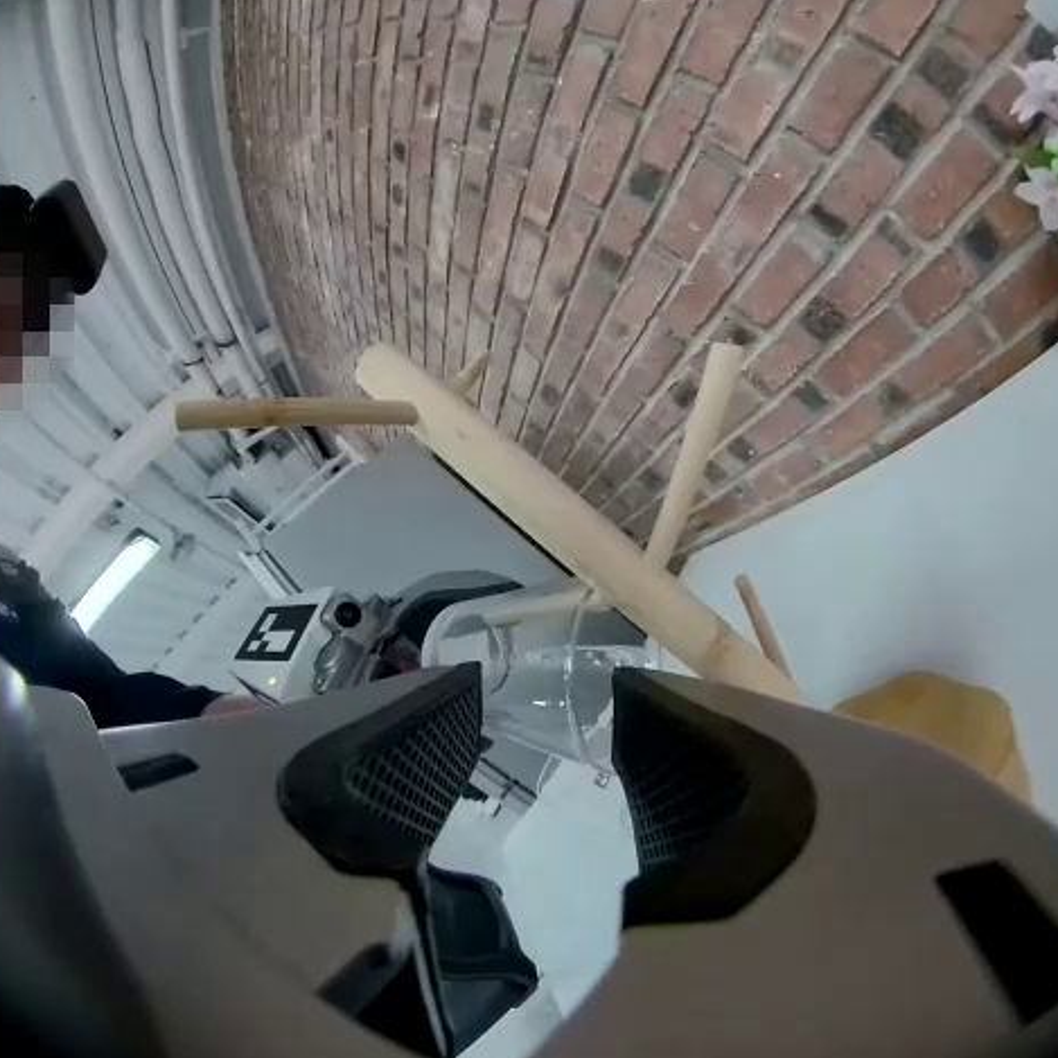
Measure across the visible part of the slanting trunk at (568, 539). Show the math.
Actual size ~ 1.9 cm
Edge pixels: (555, 556), (594, 510)
Apparent size = sqrt((594 - 555)**2 + (556 - 510)**2) = 60 px
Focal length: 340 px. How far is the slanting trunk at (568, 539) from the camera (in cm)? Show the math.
Depth = focal length * actual size / apparent size = 340 * 1.9 / 60 = 10.8 cm
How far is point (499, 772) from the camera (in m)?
0.64
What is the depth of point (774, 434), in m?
0.39
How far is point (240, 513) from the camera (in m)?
1.82
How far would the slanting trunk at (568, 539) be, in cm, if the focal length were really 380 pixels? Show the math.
Depth = focal length * actual size / apparent size = 380 * 1.9 / 60 = 12.0 cm
